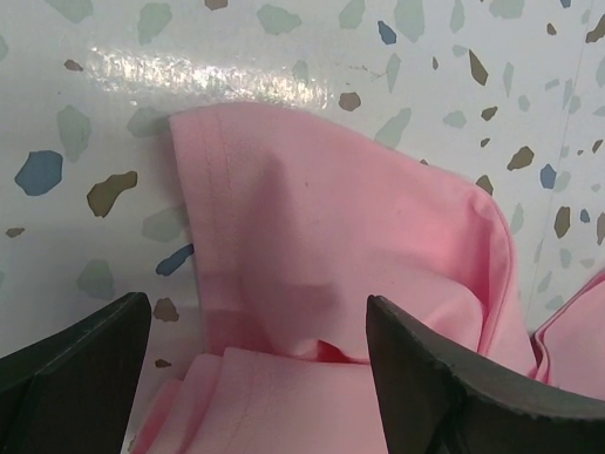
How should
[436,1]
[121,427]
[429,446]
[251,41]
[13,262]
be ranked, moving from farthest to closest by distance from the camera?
[436,1] → [251,41] → [13,262] → [121,427] → [429,446]

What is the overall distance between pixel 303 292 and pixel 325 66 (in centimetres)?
8.8

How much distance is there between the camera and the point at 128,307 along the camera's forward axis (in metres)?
0.125

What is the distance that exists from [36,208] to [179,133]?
0.052m

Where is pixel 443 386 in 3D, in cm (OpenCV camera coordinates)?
(2.5, 2.9, 8.3)

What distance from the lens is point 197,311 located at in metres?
0.176

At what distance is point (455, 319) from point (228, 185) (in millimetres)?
123

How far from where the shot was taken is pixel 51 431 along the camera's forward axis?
82 mm

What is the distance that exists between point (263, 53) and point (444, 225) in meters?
0.115

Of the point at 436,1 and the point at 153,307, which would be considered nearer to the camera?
the point at 153,307

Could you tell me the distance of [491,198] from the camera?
22.3 cm

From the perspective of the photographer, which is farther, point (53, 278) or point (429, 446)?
point (53, 278)

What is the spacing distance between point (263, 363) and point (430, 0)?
0.531 feet

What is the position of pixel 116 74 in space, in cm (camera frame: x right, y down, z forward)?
(-6.0, -4.9, 14.4)

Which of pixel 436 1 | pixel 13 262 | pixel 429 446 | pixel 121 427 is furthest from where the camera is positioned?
pixel 436 1

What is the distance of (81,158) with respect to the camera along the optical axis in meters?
0.145

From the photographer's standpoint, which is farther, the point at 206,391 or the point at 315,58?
the point at 315,58

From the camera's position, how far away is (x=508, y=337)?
238 mm

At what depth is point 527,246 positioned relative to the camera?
0.260 meters

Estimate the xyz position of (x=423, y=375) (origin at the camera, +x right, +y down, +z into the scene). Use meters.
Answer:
(0.024, 0.030, 0.093)

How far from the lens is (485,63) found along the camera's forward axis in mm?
216

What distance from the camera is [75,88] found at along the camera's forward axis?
140mm

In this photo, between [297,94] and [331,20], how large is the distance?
0.102 ft
